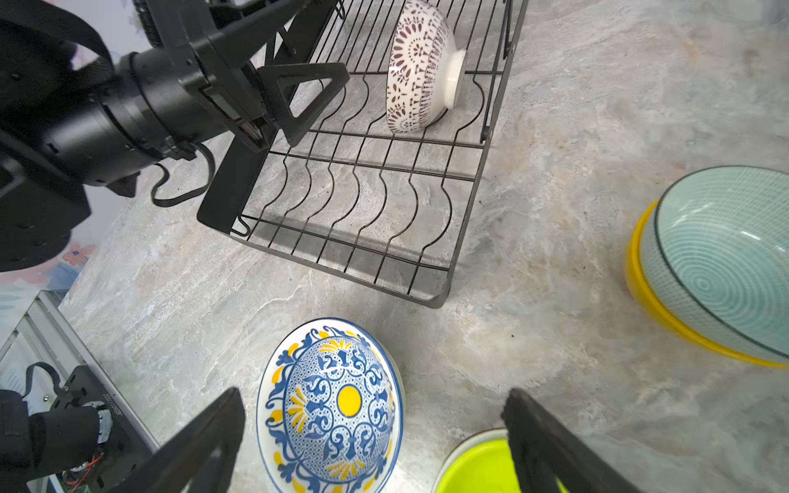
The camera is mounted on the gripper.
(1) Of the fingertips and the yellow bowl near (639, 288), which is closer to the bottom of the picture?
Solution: the fingertips
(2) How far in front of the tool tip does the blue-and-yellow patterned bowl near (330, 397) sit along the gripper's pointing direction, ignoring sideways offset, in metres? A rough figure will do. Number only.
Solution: 0.10
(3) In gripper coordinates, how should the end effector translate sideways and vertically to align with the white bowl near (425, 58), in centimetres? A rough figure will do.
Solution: right 4 and up 12
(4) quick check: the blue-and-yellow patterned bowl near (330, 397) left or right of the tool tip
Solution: left
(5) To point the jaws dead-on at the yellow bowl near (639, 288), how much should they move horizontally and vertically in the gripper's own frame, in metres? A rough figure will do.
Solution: right 0.18 and down 0.02
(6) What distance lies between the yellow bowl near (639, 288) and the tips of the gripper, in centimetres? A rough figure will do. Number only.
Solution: 21
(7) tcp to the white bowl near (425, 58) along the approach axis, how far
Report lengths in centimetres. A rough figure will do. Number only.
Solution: 24
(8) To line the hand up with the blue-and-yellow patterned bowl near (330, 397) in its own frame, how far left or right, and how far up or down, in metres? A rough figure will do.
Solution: left 0.04 and down 0.14
